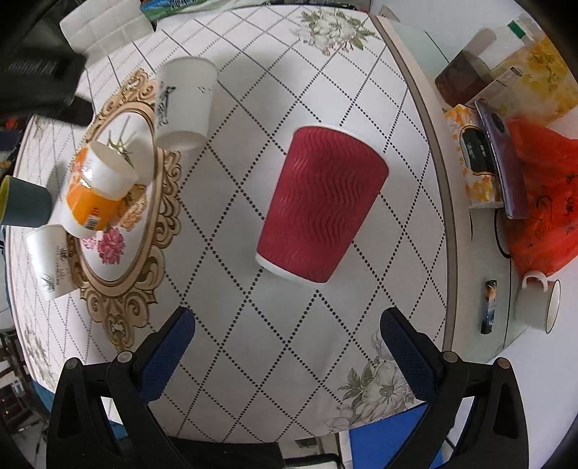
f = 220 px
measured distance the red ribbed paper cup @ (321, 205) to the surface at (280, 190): 1.3in
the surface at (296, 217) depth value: 5.8in
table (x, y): (235, 180)
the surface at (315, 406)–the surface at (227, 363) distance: 4.6in
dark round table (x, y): no dark round table in view
